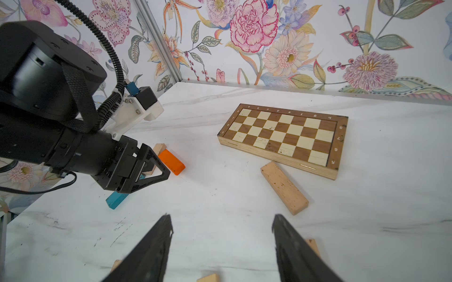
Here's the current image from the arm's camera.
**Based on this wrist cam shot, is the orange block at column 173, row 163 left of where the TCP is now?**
Yes

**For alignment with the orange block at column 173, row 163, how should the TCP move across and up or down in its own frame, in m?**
The alignment correction needed for the orange block at column 173, row 163 in the gripper's frame is 0.118 m left and 0.143 m down.

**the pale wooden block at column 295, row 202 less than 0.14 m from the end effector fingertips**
No

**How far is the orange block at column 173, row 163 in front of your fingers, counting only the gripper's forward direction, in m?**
0.253 m ahead.

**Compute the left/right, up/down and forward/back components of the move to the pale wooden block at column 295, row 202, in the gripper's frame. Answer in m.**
Go 0.116 m right, 0.109 m down and 0.115 m forward.

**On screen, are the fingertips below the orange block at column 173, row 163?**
Yes.

